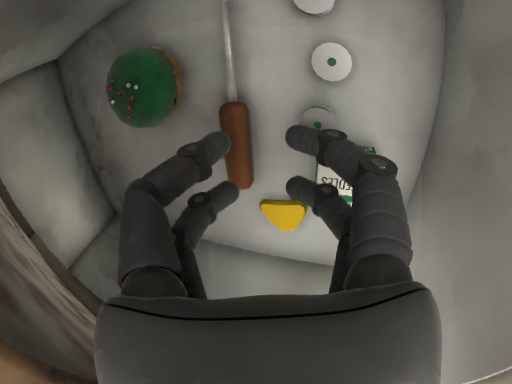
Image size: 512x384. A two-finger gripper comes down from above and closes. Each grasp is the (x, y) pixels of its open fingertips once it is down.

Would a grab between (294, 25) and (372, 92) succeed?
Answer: Yes

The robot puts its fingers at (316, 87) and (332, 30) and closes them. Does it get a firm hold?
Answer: Yes

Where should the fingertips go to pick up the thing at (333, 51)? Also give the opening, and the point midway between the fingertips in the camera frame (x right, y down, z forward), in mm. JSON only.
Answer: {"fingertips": [[298, 71], [364, 53]], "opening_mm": 48, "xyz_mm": [50, -86, 116]}

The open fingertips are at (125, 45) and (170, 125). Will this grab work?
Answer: Yes

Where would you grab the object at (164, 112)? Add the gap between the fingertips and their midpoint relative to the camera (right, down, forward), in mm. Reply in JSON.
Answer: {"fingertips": [[135, 39], [160, 131]], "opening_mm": 90, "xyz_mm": [-94, -92, 150]}

